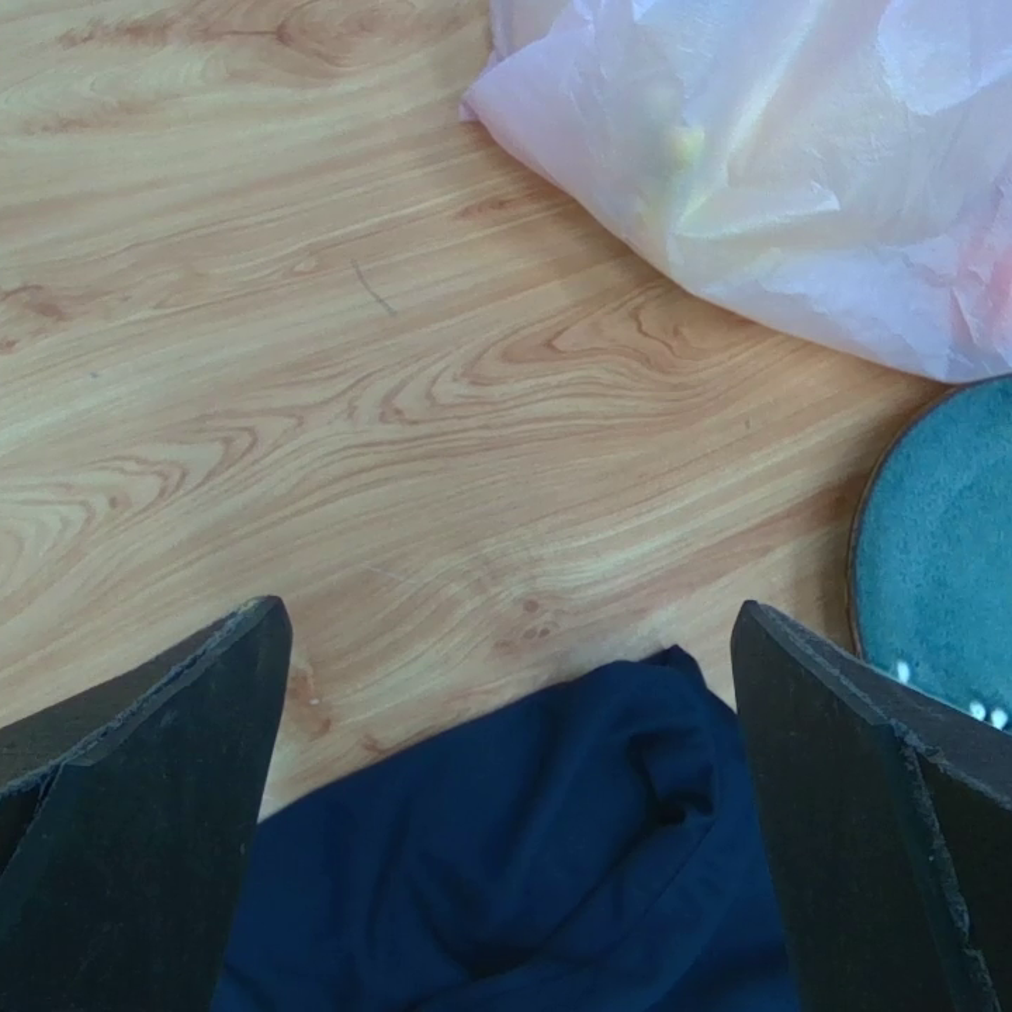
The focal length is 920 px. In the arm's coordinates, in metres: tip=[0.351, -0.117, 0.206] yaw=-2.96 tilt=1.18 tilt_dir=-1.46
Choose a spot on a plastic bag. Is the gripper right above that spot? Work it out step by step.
Plastic bag: at (984, 187)
Where the gripper would land: (427, 720)
Error right in the picture ~ 0.192 m
Error up in the picture ~ 0.189 m
Picture right, in the arm's axes = (cos(yaw), sin(yaw)) = (cos(-2.96), sin(-2.96)) = (-0.984, -0.181)
Picture up, in the arm's axes = (-sin(yaw), cos(yaw)) = (0.181, -0.984)
Move = error right * picture right + error up * picture up = 0.192 * (-0.984, -0.181) + 0.189 * (0.181, -0.984) = (-0.155, -0.221) m
Goal = tip + move = (0.351, -0.117) + (-0.155, -0.221) = (0.196, -0.338) m
Length of the move = sqrt((-0.155)**2 + (-0.221)**2) = 0.270 m
Lined up (within 0.02 m)? 0.270 >= 0.02, so no
